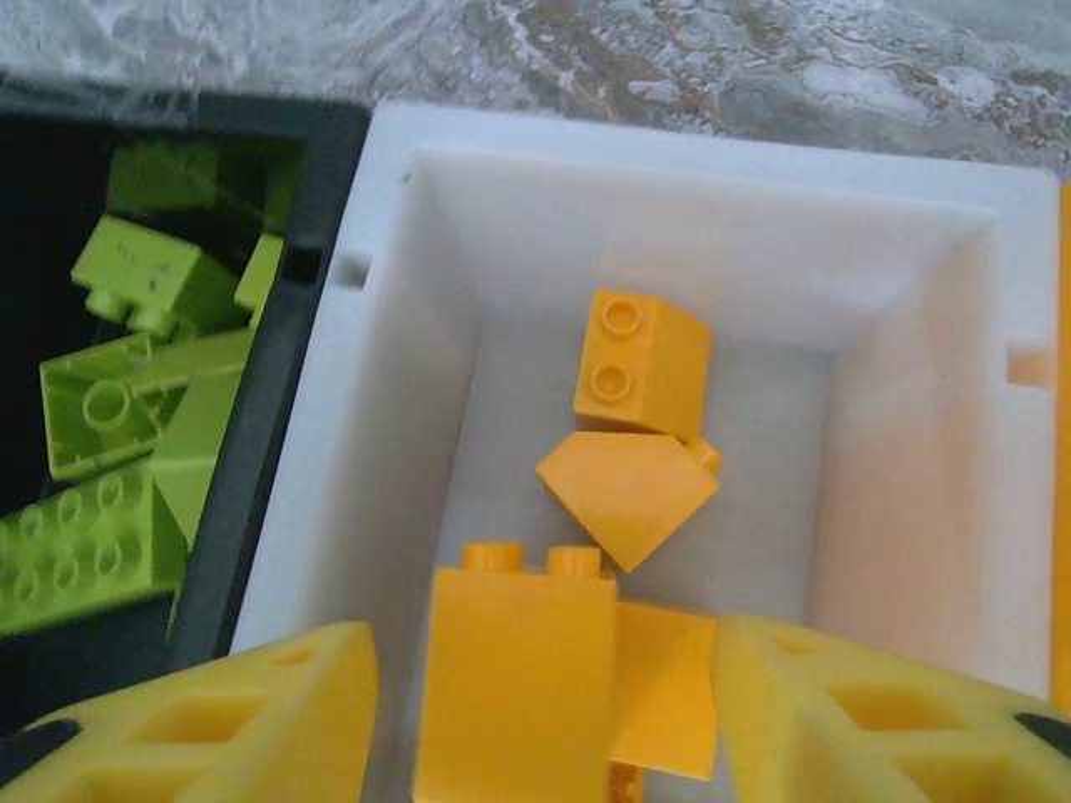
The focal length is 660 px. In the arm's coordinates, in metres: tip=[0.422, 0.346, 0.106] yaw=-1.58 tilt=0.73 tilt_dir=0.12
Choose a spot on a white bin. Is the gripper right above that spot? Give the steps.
White bin: pixel (419, 335)
Where the gripper would land: (557, 640)
Gap right in the picture ≈ -0.028 m
Gap up in the picture ≈ 0.060 m
Picture right, in the arm's axes = (cos(yaw), sin(yaw)) = (cos(-1.58), sin(-1.58)) = (-0.009, -1.000)
Picture up, in the arm's axes = (-sin(yaw), cos(yaw)) = (1.000, -0.009)
Move = gap right * picture right + gap up * picture up = -0.028 * (-0.009, -1.000) + 0.060 * (1.000, -0.009) = (0.060, 0.027) m
Goal = tip + move = (0.422, 0.346) + (0.060, 0.027) = (0.482, 0.373) m
Length of the move = sqrt(0.060^2 + 0.027^2) = 0.066 m
Lined up (within 0.02 m)? 0.066 >= 0.02, so no
